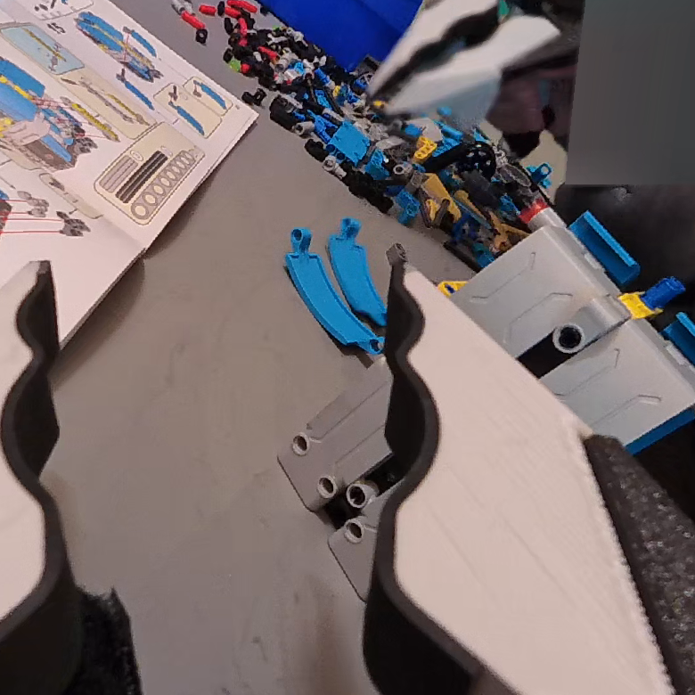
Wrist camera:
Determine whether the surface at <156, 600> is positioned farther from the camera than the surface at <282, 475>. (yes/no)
no
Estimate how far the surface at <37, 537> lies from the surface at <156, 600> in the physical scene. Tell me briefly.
About 11.6cm, straight-line.
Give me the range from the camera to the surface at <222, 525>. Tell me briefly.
20.9cm, roughly.
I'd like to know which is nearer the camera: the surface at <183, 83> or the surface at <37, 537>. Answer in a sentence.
The surface at <37, 537> is nearer the lens.
